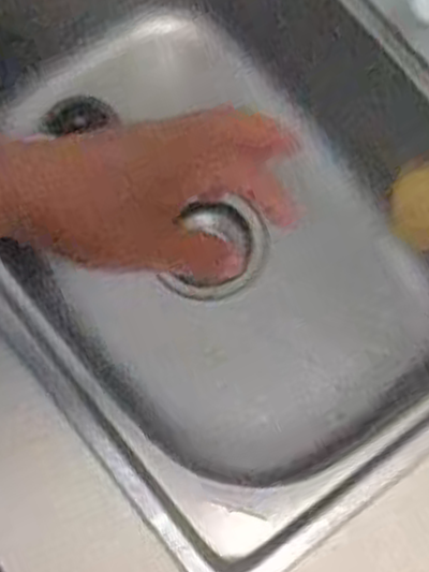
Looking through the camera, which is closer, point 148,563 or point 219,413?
point 148,563

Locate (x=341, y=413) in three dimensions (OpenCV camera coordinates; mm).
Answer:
(112, 113, 722)

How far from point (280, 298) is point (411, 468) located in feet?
0.808

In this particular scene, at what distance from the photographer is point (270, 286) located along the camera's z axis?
2.469 ft

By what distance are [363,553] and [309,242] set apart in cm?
31.4

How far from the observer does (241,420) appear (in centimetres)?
71.6

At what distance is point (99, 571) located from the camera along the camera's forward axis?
0.521 metres

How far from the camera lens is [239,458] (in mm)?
703

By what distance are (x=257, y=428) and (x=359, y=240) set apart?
0.193 metres

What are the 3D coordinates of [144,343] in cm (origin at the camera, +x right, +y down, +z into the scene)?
(-6.1, 5.1, 72.0)

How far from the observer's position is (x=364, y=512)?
53.0 centimetres

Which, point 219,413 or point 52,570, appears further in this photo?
point 219,413

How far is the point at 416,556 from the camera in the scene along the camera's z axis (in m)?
0.526

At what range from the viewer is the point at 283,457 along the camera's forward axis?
27.80 inches

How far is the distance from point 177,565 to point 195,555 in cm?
1.3

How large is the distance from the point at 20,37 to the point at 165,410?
0.345 meters

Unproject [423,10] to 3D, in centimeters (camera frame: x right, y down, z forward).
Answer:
(13.5, -17.5, 56.6)

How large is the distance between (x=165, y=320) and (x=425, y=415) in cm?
25.8

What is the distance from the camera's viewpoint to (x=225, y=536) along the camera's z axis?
53.0 centimetres

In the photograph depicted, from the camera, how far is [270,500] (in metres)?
0.545
